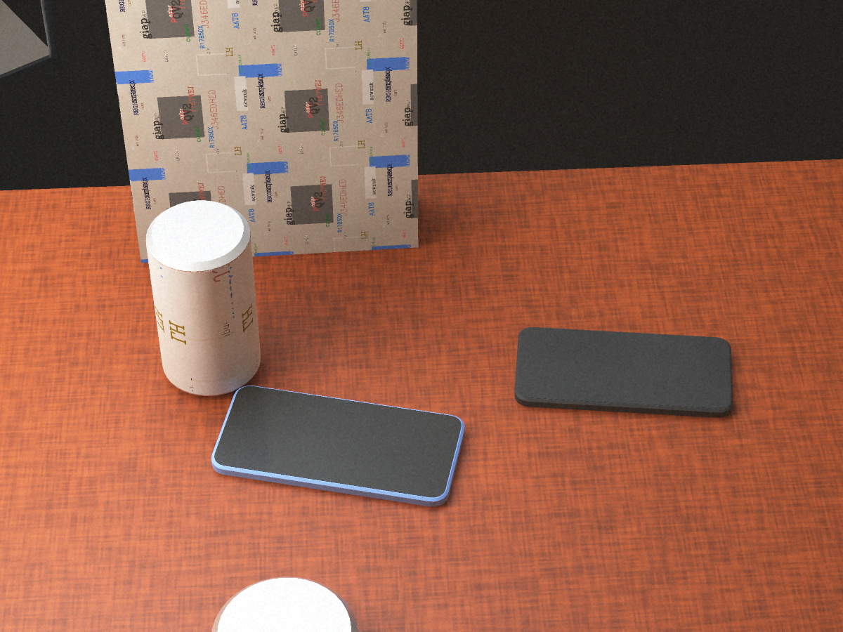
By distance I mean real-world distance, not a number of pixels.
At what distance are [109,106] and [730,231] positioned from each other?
54.79 inches

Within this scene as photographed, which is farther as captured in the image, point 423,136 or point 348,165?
point 423,136

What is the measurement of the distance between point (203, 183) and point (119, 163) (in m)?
1.24

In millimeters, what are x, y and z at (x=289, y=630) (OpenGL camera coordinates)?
(-76, -181, -1161)

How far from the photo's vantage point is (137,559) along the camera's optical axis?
1.24 meters

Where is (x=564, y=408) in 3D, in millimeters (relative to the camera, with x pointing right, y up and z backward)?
(94, -61, -1328)

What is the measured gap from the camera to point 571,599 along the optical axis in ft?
4.00

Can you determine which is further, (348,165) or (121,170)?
(121,170)

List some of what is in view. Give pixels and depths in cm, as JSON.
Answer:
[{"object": "phone", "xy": [339, 445], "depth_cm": 129.7}]

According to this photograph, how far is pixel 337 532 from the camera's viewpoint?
49.48 inches

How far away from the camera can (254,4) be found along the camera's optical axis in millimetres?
1281

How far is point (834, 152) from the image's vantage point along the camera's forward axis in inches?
102.42

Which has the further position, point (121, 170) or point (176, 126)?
point (121, 170)

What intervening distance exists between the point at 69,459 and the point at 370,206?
0.28 metres

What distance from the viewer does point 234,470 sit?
128.4 centimetres

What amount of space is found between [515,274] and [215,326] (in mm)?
241

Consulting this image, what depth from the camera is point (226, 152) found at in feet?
4.47

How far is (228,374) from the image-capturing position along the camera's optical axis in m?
1.32
